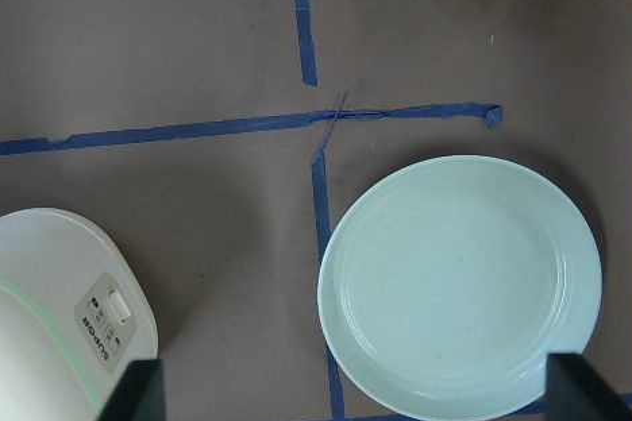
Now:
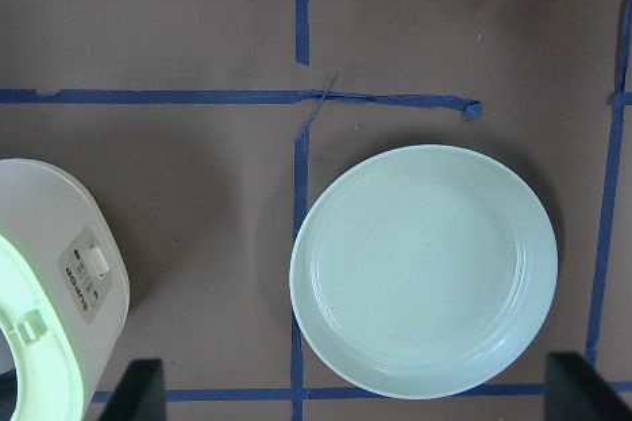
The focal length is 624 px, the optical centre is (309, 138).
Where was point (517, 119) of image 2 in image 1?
[542, 120]
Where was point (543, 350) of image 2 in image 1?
[596, 360]
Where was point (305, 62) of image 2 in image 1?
[313, 83]
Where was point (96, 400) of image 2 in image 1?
out of view
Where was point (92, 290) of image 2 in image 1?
[113, 338]
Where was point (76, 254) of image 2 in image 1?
[94, 302]
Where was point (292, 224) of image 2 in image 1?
[316, 250]
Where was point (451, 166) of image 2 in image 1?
[476, 176]
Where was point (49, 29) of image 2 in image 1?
[54, 75]
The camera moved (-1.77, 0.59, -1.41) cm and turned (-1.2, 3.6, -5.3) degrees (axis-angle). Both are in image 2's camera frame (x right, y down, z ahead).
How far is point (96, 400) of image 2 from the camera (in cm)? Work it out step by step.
Match in image 1: out of view, so can't triangulate
Estimated depth ≈ 49.5 cm
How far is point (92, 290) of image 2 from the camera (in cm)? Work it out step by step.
Match in image 1: (113, 338)
Lens distortion: small
Without the rotation = (113, 338) rotated by (1.2, -3.6, 5.3) degrees = (53, 307)
Disparity in x = 53 − 92 = -39 px
Pixels from centre = 53 − 309 = -256 px
Depth = (focal length × move right − pixels from centre × move ahead) / disparity = (624 × (-1.77) − (-256) × (-1.41)) / (-39) = (-1104.48 − 360.96) / (-39) = -1465.44 / (-39) = 37.6 cm
